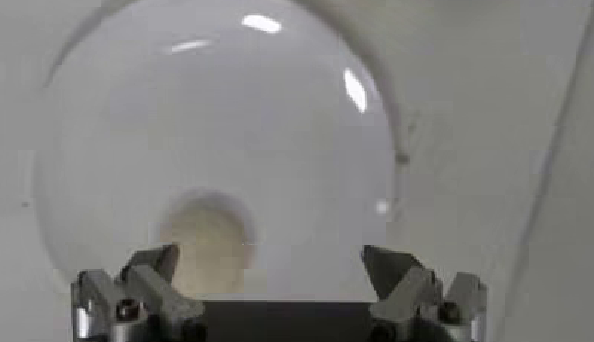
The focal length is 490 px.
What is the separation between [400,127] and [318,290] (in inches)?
6.68

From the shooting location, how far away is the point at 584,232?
0.462m

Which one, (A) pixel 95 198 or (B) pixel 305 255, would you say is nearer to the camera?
(A) pixel 95 198

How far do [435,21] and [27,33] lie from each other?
36.1cm

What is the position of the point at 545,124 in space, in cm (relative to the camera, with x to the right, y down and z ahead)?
(24.2, -4.7, 49.8)

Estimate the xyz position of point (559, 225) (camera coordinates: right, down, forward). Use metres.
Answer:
(0.247, 0.050, 0.489)

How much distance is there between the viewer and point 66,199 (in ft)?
1.301

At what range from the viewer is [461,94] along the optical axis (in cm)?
47.2

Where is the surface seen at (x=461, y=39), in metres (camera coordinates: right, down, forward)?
(0.153, -0.124, 0.465)

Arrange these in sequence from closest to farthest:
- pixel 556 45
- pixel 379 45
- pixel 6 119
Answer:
1. pixel 6 119
2. pixel 379 45
3. pixel 556 45

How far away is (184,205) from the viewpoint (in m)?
0.421

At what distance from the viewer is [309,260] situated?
1.498 ft

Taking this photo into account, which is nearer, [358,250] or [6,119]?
[6,119]

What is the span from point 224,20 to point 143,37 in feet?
0.227

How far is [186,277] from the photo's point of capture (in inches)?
16.89

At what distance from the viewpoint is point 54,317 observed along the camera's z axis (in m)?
0.410

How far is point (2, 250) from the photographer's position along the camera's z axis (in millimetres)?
391

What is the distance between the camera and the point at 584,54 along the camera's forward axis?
49.7 centimetres

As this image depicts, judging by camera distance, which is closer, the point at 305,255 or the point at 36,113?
the point at 36,113

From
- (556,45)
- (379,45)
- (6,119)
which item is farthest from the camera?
(556,45)

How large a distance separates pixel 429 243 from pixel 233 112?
0.227m

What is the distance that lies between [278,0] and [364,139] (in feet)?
0.472

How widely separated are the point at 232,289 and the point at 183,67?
20.1 cm
